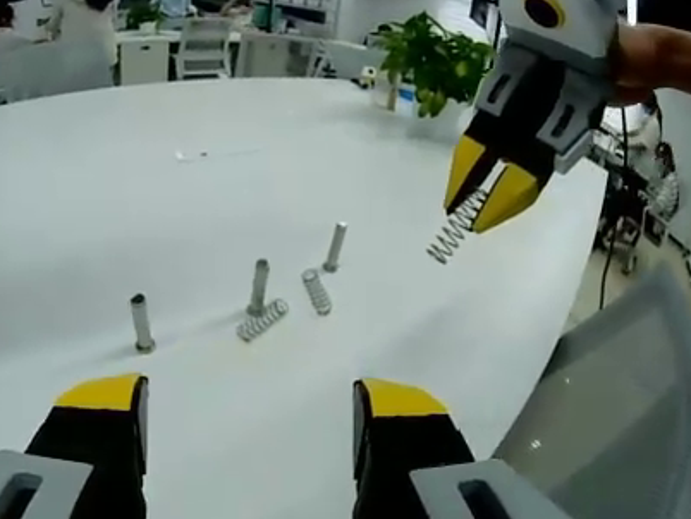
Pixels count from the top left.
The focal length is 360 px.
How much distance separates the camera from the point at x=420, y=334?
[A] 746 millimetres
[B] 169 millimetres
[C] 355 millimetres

C

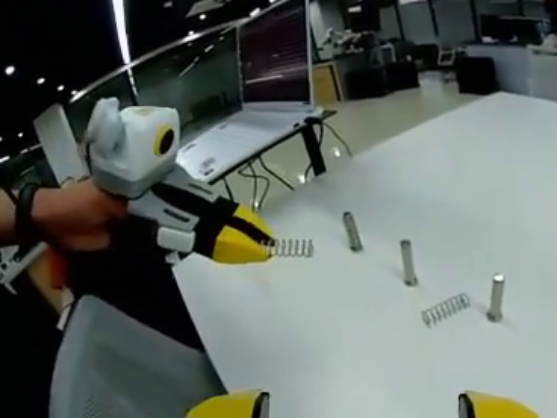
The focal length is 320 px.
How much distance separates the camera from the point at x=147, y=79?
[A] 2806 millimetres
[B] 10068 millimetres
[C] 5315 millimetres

C

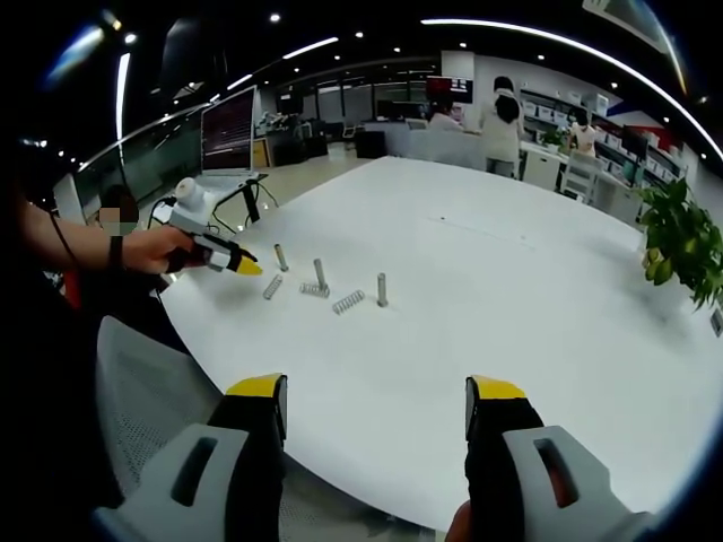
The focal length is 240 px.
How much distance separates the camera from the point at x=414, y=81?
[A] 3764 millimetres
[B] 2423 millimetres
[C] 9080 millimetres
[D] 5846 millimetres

A

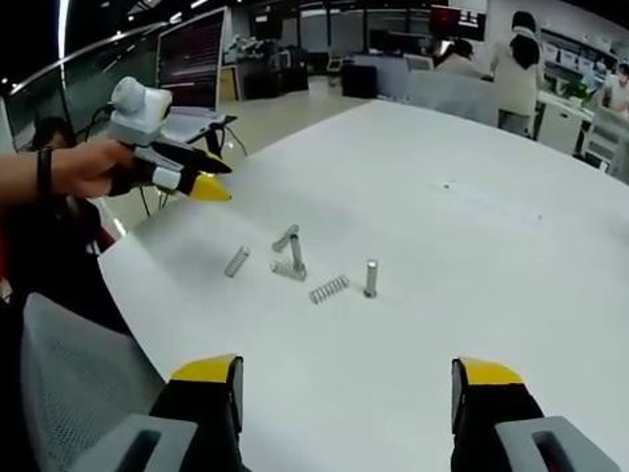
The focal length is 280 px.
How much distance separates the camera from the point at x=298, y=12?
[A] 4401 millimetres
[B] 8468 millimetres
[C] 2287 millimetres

A

